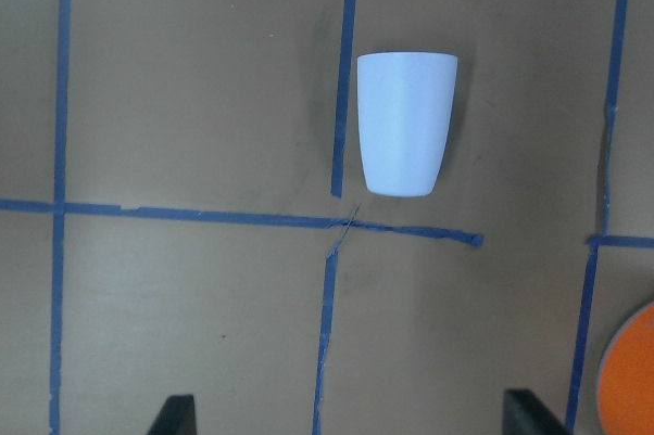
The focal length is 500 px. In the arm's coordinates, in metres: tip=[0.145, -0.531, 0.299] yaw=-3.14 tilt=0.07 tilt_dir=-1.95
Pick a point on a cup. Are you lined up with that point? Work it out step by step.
Cup: at (404, 87)
Where the gripper would land: (316, 274)
Error right in the image ≈ 0.066 m
Error up in the image ≈ 0.148 m
Image right, in the arm's axes = (cos(yaw), sin(yaw)) = (cos(-3.14), sin(-3.14)) = (-1.000, -0.002)
Image up, in the arm's axes = (-sin(yaw), cos(yaw)) = (0.002, -1.000)
Move = error right × image right + error up × image up = 0.066 × (-1.000, -0.002) + 0.148 × (0.002, -1.000) = (-0.066, -0.148) m
New position = tip + move = (0.145, -0.531) + (-0.066, -0.148) = (0.079, -0.679) m
Length of the move = √((-0.066)² + (-0.148)²) = 0.162 m
Lined up (within 0.02 m)? 0.162 ≥ 0.02, so no
